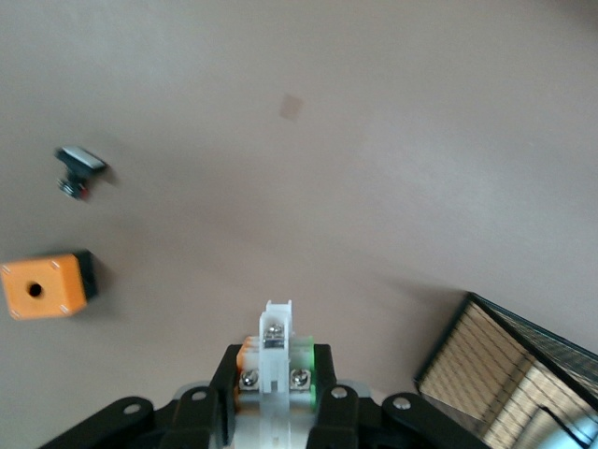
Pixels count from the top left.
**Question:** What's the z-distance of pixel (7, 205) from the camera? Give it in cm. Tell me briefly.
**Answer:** The estimated depth of pixel (7, 205) from the camera is 50.5 cm.

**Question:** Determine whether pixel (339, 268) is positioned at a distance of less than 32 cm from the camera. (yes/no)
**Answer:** No.

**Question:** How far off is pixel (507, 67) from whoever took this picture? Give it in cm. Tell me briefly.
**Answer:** The range from the camera to pixel (507, 67) is 44.1 cm.

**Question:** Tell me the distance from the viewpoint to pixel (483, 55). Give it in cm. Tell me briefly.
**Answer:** The depth of pixel (483, 55) is 44.0 cm.

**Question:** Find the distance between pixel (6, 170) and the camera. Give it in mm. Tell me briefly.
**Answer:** Pixel (6, 170) appears at a camera distance of 495 mm.

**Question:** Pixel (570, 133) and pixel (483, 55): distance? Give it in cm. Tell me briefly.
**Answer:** Pixel (483, 55) lies at a distance from pixel (570, 133) of about 14.9 cm.

